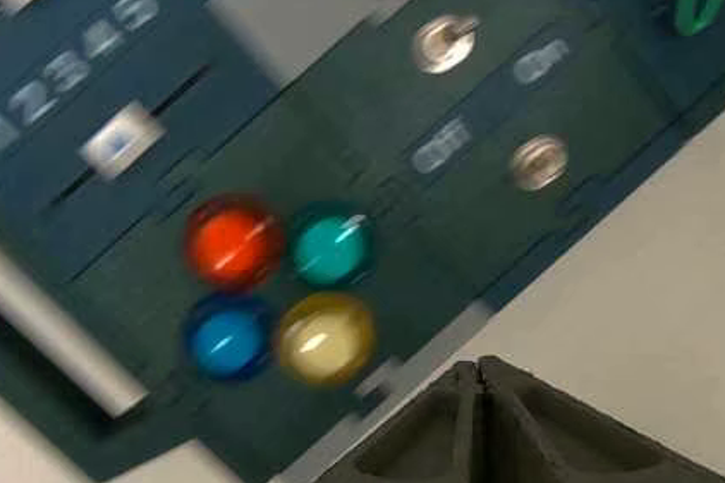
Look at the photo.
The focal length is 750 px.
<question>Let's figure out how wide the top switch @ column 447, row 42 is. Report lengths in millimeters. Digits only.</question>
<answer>21</answer>
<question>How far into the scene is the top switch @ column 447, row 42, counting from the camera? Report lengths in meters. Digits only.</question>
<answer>0.255</answer>
